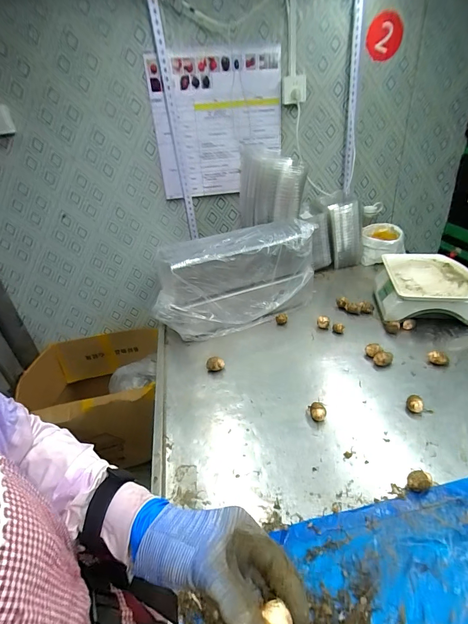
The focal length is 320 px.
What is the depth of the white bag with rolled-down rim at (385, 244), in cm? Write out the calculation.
Opposite edges: (361, 244), (404, 244)
Real size ~ 18.4 cm
Size in pixels = 404 - 361 = 43 px
Depth = focal length * real size / size in pixels = 320 * 18.4 / 43 = 136.9 cm
